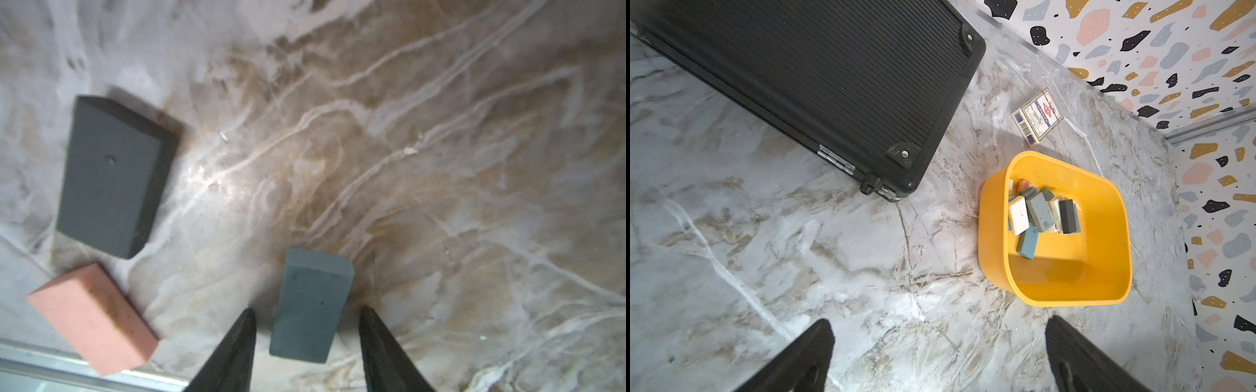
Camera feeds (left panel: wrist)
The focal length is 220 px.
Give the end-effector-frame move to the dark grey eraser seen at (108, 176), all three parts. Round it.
6 centimeters left, 6 centimeters up and 0 centimeters back.
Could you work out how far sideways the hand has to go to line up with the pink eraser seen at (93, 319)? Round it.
8 centimeters left.
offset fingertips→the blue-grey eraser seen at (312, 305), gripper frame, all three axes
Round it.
0 centimeters right, 2 centimeters up and 1 centimeter back.
